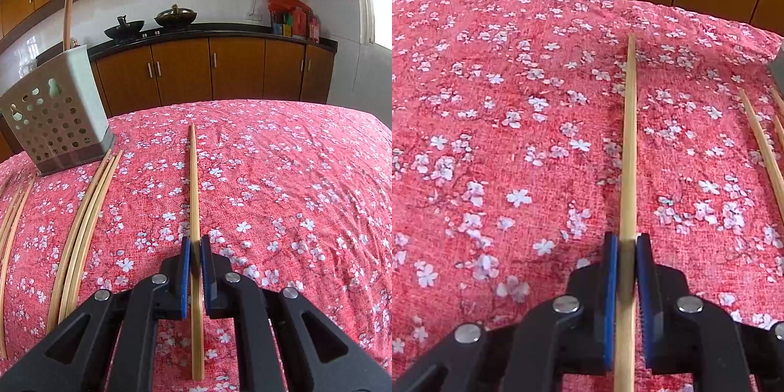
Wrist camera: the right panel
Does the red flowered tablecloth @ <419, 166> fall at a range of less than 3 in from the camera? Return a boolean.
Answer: false
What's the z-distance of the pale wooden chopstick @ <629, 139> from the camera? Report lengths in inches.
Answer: The pale wooden chopstick @ <629, 139> sits about 6.4 in away.
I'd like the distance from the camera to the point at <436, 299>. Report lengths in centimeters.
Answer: Estimated at 11.5 cm.
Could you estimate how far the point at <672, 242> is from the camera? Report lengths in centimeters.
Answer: The camera is 13.6 cm from the point at <672, 242>.
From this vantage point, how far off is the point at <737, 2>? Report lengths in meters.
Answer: It's roughly 1.065 m from the lens.
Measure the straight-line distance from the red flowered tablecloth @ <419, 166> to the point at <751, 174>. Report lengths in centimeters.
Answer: It's about 18.0 cm.
